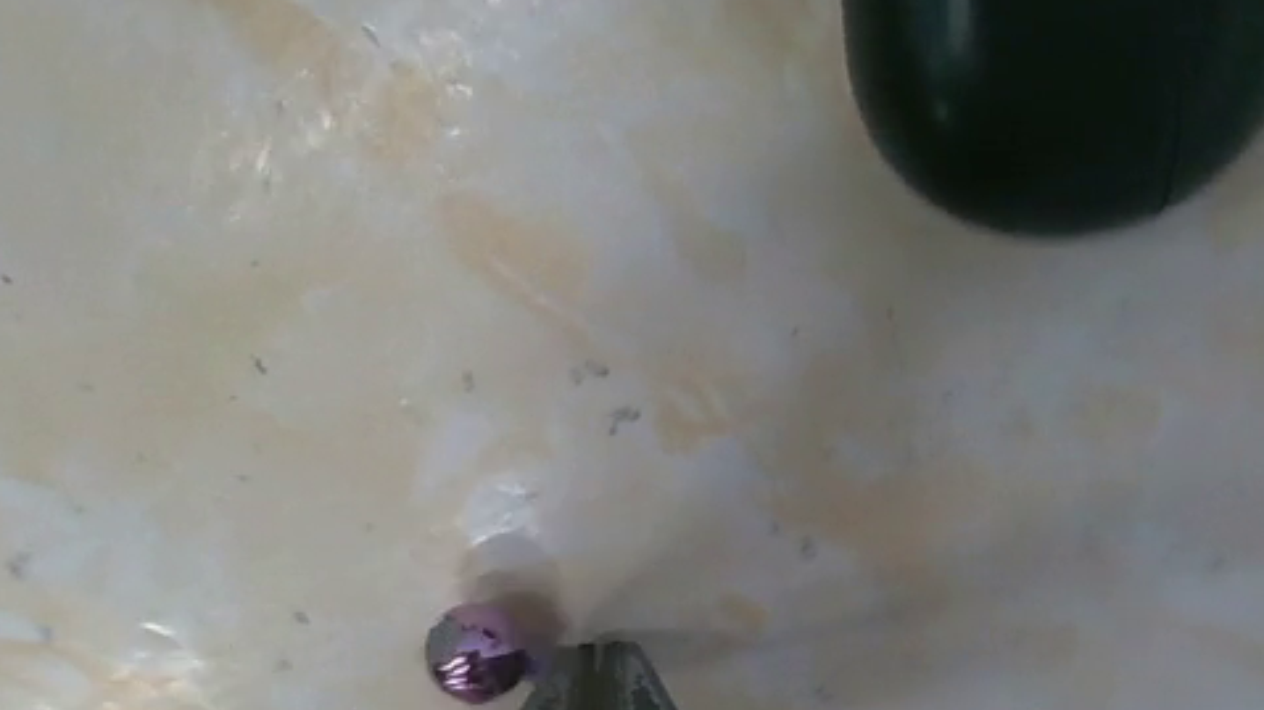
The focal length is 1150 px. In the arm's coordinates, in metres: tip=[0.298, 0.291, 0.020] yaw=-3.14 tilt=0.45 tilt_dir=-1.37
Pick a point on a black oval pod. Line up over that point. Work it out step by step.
Black oval pod: at (1077, 1)
Where the gripper would land: (605, 648)
Error right in the picture ≈ 0.041 m
Error up in the picture ≈ 0.080 m
Picture right, in the arm's axes = (cos(yaw), sin(yaw)) = (cos(-3.14), sin(-3.14)) = (-1.000, -0.002)
Picture up, in the arm's axes = (-sin(yaw), cos(yaw)) = (0.002, -1.000)
Move = error right × picture right + error up × picture up = 0.041 × (-1.000, -0.002) + 0.080 × (0.002, -1.000) = (-0.041, -0.080) m
New position = tip + move = (0.298, 0.291) + (-0.041, -0.080) = (0.257, 0.211) m
Length of the move = √((-0.041)² + (-0.080)²) = 0.090 m
Already lined up (within 0.02 m)? 0.090 ≥ 0.02, so no
